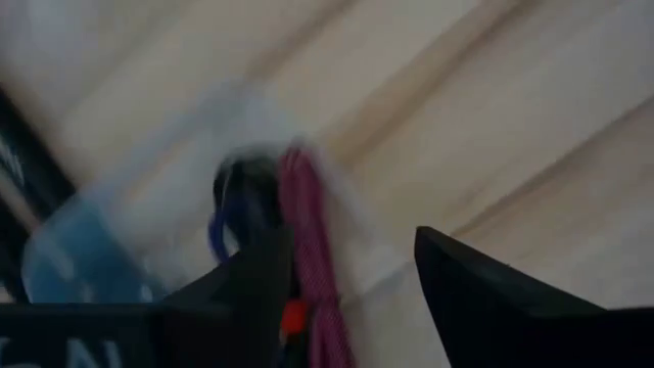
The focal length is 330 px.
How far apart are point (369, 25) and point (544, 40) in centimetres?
9.3

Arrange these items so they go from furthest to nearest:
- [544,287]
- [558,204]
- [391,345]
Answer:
1. [391,345]
2. [558,204]
3. [544,287]

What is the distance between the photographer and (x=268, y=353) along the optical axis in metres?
0.081

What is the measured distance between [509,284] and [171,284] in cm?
21.4

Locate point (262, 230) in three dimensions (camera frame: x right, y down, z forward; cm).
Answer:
(-3.9, 2.5, 19.2)

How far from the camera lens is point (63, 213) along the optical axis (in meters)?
0.215

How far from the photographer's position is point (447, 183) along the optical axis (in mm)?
188

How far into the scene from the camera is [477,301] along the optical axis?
0.072 meters

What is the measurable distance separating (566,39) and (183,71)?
218 mm

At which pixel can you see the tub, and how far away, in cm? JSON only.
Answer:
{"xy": [113, 235], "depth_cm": 22.3}

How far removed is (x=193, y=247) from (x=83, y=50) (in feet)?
0.484

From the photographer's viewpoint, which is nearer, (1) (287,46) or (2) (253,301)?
(2) (253,301)

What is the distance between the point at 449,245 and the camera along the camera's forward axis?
0.089 meters

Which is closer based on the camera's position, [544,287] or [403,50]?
[544,287]

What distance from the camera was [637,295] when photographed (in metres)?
0.179

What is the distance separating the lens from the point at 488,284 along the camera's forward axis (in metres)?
0.068

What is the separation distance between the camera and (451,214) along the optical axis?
18.9 centimetres

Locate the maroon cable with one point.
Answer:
(312, 257)

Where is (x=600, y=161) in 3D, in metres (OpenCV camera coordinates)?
(0.145, -0.014, 0.175)
